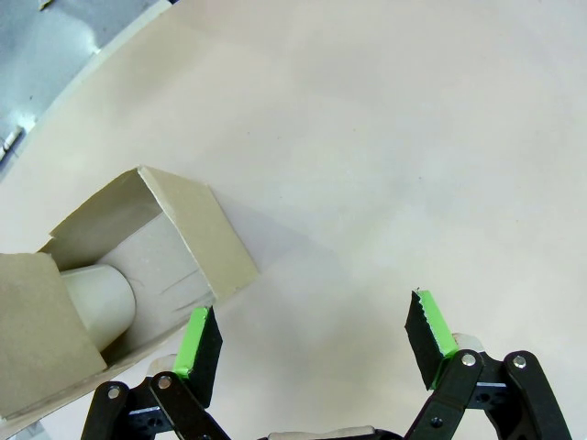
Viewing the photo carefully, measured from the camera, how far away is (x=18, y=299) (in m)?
0.125

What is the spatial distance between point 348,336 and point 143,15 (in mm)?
1785

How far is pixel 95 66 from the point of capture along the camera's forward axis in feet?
4.446

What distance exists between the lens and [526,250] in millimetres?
214

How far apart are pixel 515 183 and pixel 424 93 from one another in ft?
0.332

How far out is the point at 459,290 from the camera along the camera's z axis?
0.723ft

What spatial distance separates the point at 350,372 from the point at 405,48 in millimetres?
258

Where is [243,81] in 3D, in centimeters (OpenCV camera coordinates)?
(-4.0, -11.6, 25.1)

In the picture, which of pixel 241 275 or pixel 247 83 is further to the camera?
pixel 247 83

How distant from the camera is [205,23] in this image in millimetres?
260

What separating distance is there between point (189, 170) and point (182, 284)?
9.0 cm

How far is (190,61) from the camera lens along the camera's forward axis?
0.259m

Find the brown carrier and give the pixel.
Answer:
(173,237)

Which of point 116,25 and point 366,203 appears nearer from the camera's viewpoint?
point 366,203

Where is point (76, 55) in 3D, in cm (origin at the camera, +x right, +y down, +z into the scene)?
(-119.7, -93.6, 138.9)

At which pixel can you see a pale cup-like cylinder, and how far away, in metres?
[97,302], 0.200 metres

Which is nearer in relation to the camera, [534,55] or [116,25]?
[534,55]

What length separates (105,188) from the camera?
16.5cm

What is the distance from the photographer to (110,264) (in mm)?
257
